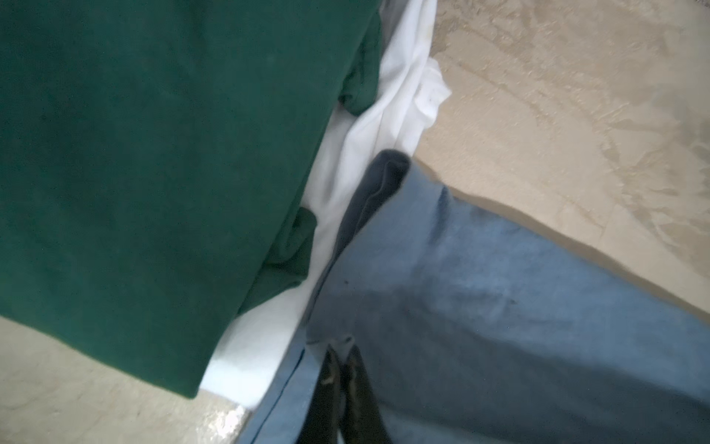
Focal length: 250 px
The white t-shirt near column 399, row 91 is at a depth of 124 mm.
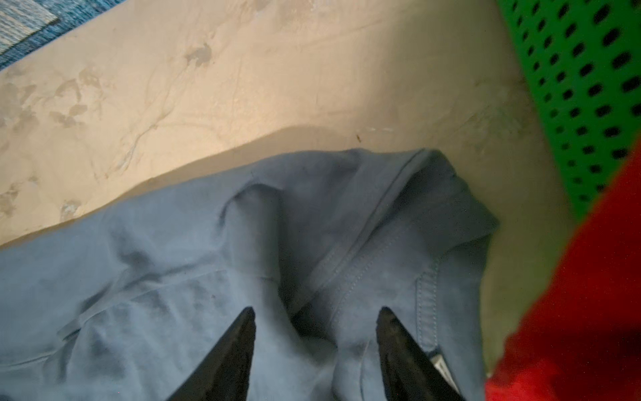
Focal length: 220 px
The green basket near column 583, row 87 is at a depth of 84 mm.
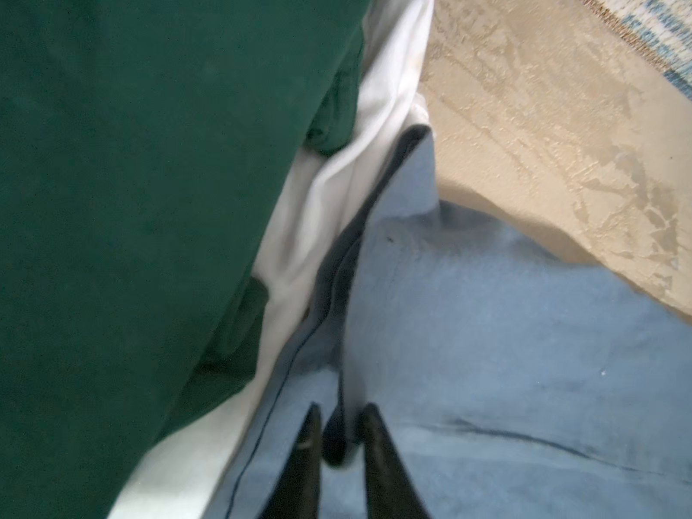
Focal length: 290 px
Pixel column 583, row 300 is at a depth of 158 mm.
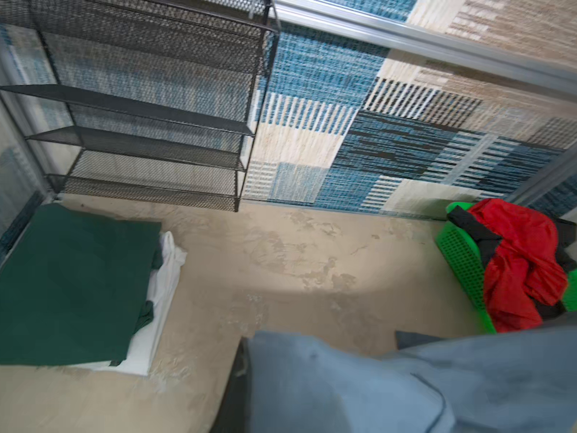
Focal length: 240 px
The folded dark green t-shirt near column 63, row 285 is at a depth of 318 mm.
